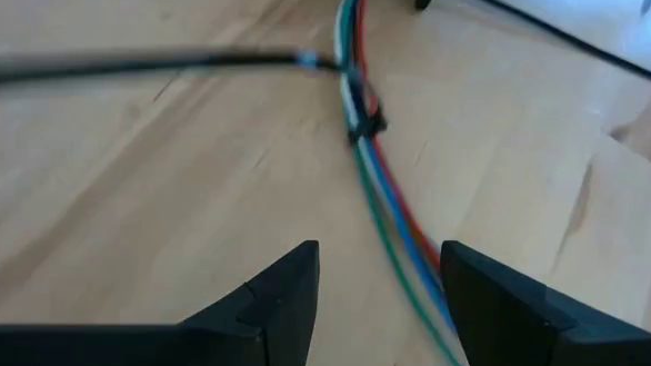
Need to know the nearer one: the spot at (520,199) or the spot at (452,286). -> spot at (452,286)
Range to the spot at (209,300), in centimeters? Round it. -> 15
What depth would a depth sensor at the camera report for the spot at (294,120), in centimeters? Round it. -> 19
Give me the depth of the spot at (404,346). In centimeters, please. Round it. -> 16
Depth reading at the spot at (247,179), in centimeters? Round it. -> 17
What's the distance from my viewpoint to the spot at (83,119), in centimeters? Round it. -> 16
